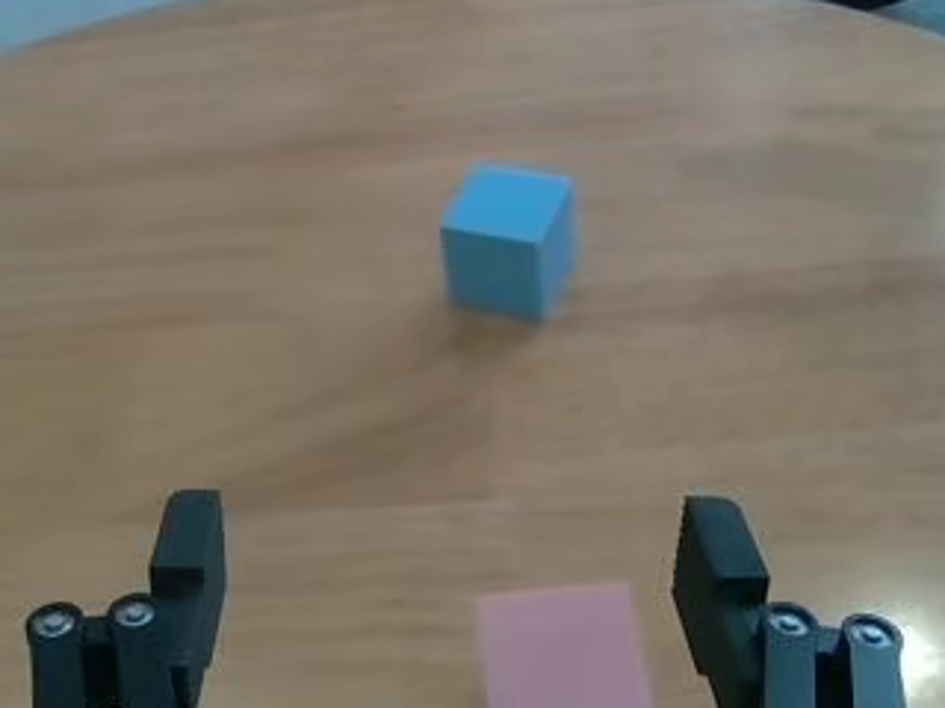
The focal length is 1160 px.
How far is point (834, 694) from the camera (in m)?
0.14
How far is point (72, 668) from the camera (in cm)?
13.9
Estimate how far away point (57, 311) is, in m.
0.37
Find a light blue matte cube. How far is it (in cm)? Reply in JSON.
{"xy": [506, 231], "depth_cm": 32.0}
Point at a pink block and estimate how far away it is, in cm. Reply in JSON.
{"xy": [565, 679], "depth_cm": 21.2}
